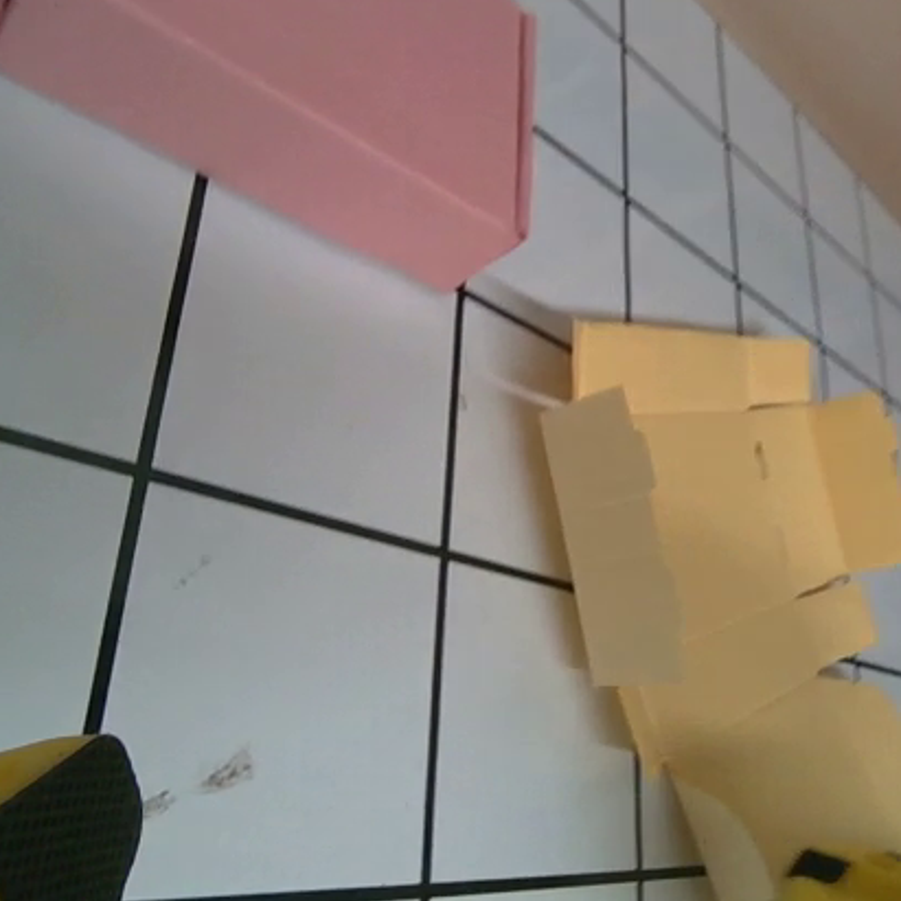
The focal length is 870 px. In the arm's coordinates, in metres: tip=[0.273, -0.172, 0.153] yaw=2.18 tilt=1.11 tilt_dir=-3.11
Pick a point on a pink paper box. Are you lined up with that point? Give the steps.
Pink paper box: at (338, 75)
Where the gripper would land if lowered vertically: (51, 793)
Error right in the image ≈ 0.022 m
Error up in the image ≈ 0.188 m
Image right, in the arm's axes = (cos(yaw), sin(yaw)) = (cos(2.18), sin(2.18)) = (-0.572, 0.820)
Image up, in the arm's axes = (-sin(yaw), cos(yaw)) = (-0.820, -0.572)
Move = error right * image right + error up * image up = 0.022 * (-0.572, 0.820) + 0.188 * (-0.820, -0.572) = (-0.167, -0.089) m
Target = tip + move = (0.273, -0.172) + (-0.167, -0.089) = (0.106, -0.261) m
Distance to move = sqrt((-0.167)^2 + (-0.089)^2) = 0.189 m
Lined up (within 0.02 m)? 0.189 >= 0.02, so no
